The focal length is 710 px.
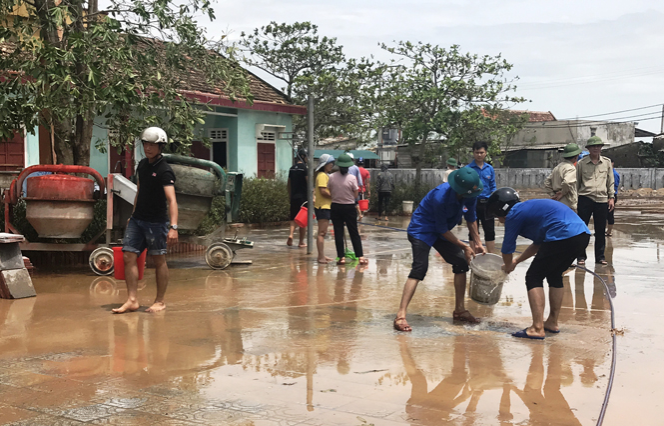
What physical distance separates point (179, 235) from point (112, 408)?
5725 mm

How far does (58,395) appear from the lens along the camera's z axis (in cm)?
457

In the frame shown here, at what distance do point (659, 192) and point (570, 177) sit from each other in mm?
24400

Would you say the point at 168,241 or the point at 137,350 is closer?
the point at 137,350

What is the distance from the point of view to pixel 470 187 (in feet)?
20.4

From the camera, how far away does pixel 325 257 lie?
11133 millimetres

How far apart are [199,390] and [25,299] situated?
4.04 meters

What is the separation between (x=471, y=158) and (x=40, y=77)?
69.7 feet

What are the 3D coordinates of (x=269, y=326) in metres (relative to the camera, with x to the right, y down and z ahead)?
(-0.59, 1.06, 6.62)

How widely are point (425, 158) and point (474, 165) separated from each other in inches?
667

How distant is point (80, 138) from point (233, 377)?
22.5 ft

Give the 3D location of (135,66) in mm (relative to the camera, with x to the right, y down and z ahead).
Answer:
(-2891, -2150, 10438)

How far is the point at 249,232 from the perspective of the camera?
16.1m

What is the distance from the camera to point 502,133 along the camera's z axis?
83.5ft

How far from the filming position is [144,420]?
4109mm

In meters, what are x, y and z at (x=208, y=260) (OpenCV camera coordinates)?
(-1.76, 0.67, 10.09)

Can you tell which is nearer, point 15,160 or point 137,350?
point 137,350

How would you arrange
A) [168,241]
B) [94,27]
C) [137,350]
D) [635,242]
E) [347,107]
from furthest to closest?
1. [347,107]
2. [635,242]
3. [94,27]
4. [168,241]
5. [137,350]

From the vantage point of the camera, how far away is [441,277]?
958 cm

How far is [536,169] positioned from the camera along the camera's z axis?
34.9 meters

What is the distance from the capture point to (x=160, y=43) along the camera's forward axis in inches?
451

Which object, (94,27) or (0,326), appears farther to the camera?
(94,27)

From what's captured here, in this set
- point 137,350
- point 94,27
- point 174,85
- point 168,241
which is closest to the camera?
point 137,350
